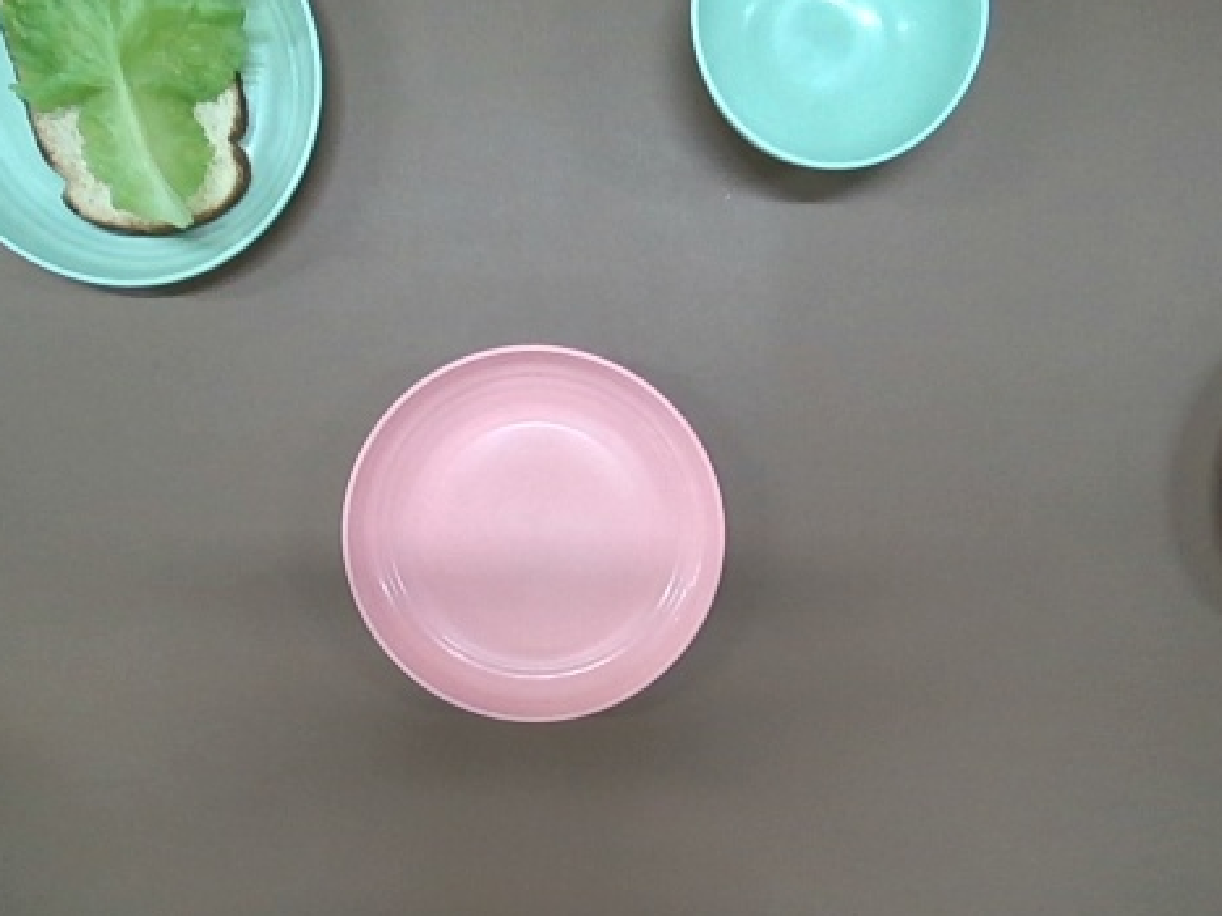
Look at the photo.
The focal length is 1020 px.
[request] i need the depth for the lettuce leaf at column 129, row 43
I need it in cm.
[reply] 47.2
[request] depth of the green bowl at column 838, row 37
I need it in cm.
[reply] 49.5
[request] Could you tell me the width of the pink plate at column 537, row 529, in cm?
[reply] 20.0
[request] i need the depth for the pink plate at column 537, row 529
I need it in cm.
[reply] 54.6
